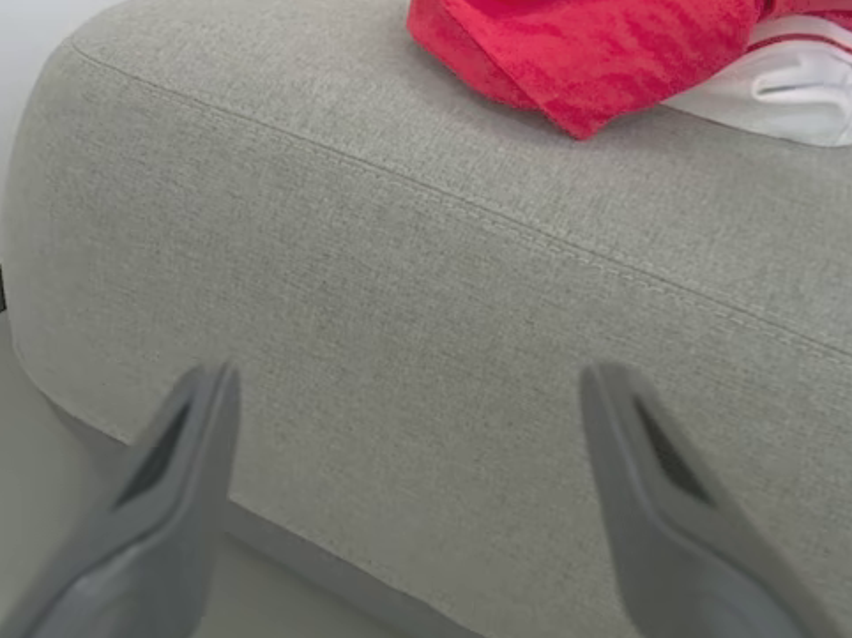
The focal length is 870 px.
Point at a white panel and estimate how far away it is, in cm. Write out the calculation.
Position in the image: (791, 91)
Edges: (766, 134), (793, 16)
Apparent size = sqrt((793 - 766)^2 + (134 - 16)^2) = 121 px
True size ≈ 5.5 cm
Distance from the camera = focal length * true size / apparent size = 870 * 5.5 / 121 = 39.5 cm
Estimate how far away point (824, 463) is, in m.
0.328
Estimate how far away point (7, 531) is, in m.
0.574
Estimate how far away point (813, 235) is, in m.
0.357
